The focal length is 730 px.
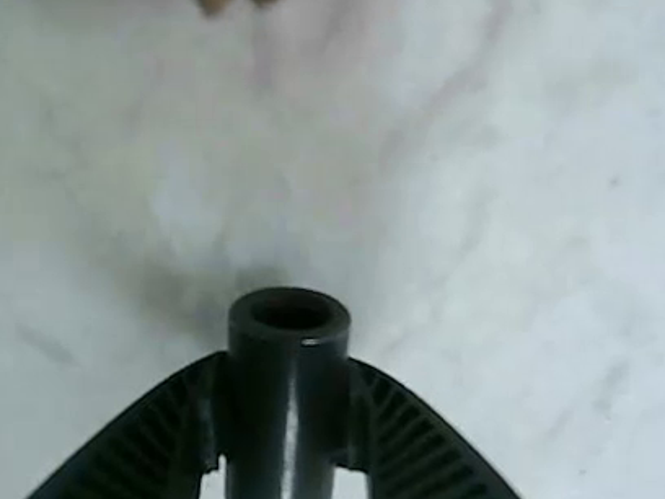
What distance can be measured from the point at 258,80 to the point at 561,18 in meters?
0.047

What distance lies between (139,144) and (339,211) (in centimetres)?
3.5

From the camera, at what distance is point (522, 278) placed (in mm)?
129

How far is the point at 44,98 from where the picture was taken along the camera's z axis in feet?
0.389

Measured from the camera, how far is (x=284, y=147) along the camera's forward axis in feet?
0.398

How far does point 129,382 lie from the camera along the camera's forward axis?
0.456 ft

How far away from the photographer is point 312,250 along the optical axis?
12.8cm

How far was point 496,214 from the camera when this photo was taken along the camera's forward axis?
0.125 metres

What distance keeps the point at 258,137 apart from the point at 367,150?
0.018 metres

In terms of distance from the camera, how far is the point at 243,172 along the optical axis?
0.123 m

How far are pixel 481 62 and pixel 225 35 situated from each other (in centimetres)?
4.0

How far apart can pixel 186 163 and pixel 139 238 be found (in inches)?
0.64

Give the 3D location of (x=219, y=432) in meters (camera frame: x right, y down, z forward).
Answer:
(-0.019, 0.031, 0.120)

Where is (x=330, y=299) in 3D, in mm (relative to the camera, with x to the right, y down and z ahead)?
(0, 9, 126)

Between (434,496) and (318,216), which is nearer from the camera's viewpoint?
(434,496)

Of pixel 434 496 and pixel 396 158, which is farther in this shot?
pixel 396 158

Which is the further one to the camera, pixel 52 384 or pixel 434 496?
pixel 52 384

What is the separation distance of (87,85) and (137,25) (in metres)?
0.013

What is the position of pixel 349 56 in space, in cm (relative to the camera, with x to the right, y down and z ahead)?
(0.3, -3.0, 11.6)

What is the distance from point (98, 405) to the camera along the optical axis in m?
0.141

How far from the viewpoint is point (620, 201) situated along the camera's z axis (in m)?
0.125
